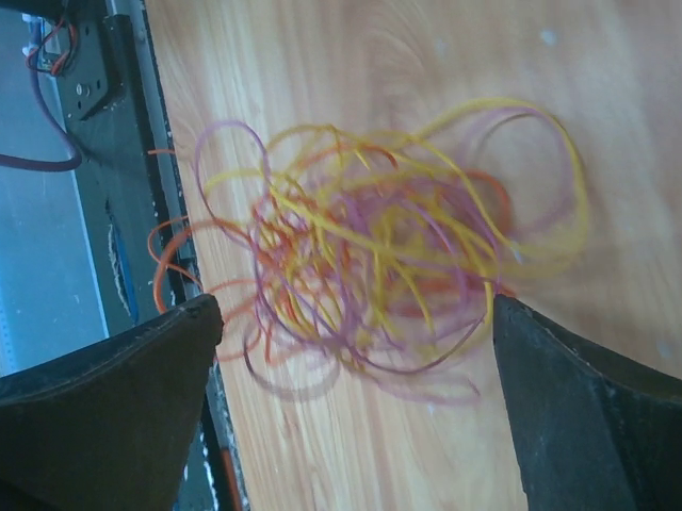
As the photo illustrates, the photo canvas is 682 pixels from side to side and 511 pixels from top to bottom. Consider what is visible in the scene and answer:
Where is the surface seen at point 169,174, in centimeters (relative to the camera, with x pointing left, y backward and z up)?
(11.6, -31.7, 5.5)

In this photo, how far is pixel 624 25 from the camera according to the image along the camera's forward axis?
12.7 cm

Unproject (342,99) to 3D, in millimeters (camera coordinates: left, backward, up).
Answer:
(-1, -203, 69)

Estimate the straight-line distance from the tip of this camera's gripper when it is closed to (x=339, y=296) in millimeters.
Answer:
55

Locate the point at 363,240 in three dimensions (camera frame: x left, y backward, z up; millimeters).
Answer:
(-9, -181, 6)

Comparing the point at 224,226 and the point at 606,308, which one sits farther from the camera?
the point at 224,226

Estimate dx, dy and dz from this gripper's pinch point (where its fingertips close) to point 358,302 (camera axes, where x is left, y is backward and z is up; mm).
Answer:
(-4, -52, -4)

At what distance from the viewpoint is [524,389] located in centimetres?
11.3

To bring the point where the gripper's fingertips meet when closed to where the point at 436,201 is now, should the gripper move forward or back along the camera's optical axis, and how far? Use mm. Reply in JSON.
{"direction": "forward", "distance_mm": 25}

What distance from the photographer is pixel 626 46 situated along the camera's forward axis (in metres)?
0.127

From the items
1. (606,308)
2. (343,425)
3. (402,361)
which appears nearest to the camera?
(606,308)

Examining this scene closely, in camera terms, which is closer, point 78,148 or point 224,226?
point 224,226

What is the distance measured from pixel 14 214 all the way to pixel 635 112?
63.6 cm

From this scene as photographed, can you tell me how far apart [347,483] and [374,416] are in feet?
0.157

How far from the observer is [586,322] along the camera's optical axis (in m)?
0.146

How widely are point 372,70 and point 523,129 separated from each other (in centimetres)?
7.1

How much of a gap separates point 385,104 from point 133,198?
234 mm

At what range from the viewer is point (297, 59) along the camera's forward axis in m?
0.218

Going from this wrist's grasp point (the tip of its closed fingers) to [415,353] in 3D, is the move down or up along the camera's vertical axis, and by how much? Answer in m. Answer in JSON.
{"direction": "down", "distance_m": 0.025}

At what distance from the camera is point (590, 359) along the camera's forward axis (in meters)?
0.087

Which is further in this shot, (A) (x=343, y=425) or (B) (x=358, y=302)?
(A) (x=343, y=425)

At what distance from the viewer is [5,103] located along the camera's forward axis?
20.53 inches

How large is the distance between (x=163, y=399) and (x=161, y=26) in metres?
0.267

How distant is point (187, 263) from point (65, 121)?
0.656 feet

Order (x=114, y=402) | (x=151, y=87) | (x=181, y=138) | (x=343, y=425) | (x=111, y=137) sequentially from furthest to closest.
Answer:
(x=111, y=137) → (x=151, y=87) → (x=181, y=138) → (x=343, y=425) → (x=114, y=402)

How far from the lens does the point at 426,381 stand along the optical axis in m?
0.193

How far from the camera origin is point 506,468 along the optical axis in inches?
6.80
